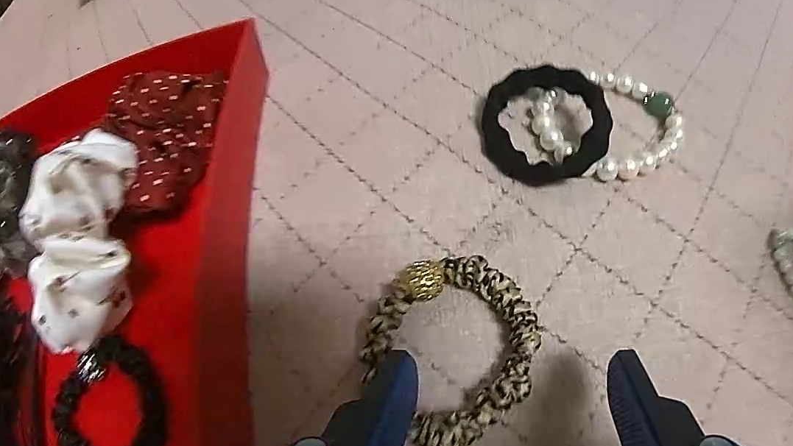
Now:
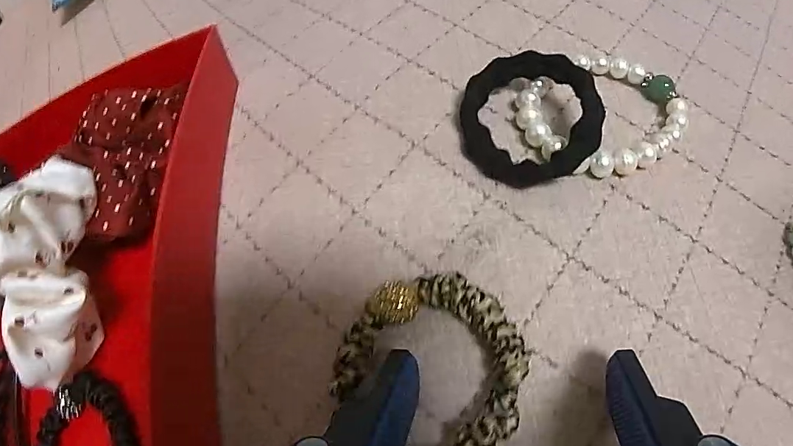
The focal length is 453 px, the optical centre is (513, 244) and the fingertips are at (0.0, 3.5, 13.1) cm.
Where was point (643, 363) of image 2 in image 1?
[642, 355]
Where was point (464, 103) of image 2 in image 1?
[485, 108]
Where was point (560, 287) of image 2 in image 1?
[568, 274]
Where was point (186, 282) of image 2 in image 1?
[221, 255]
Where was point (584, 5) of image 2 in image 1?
[594, 23]
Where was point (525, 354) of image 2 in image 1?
[538, 329]
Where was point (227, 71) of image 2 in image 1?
[261, 62]
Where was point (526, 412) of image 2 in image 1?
[537, 381]
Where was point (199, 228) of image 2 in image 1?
[234, 206]
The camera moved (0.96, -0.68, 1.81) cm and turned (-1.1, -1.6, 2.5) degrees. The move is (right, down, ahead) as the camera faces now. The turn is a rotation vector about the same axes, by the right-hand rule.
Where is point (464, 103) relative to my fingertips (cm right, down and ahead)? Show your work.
Match in image 1: (485, 108)
Lens distortion: small
With the camera's turn undone = (485, 108) rotated by (1.1, 1.6, -2.5) degrees = (491, 100)
Shift in x = 491 - 464 = 27 px
Pixels from centre = 491 - 513 = -22 px
Depth = (focal length * move right - pixels from centre * move ahead) / shift = (453 * 0.96 - (-22) * 1.81) / 27 = (434.88 - (-39.82)) / 27 = 474.7 / 27 = 17.6 cm
Right of the camera: about -2.0 cm
Down from the camera: about -5.7 cm
Offset = (right, down, depth) - fingertips = (-2.0, -5.7, 17.6) - (0.0, 3.5, 13.1) = (-2.0, -9.2, 4.5) cm
Would closing now pinch that exact spot? no
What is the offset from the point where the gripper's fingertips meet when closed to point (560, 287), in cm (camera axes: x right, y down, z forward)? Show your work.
Match in image 1: (568, 274)
Lens distortion: small
With the camera's turn undone = (568, 274) rotated by (1.1, 1.6, -2.5) degrees = (582, 263)
Shift in y = 263 - 287 = -24 px
Pixels from centre = 263 - 244 = 19 px
Depth = (focal length * move down - pixels from centre * move ahead) / shift = (453 * (-0.68) - 19 * 1.81) / (-24) = (-308.04 - 34.39) / (-24) = -342.43 / (-24) = 14.3 cm
Right of the camera = (x - centre x) * depth / focal length = (560 - 513) * 14.3 / 453 = 1.5 cm
Down from the camera = (y - centre y) * depth / focal length = (287 - 244) * 14.3 / 453 = 1.4 cm
Offset = (right, down, depth) - fingertips = (1.5, 1.4, 14.3) - (0.0, 3.5, 13.1) = (1.5, -2.1, 1.2) cm
Would closing now pinch that exact spot? no
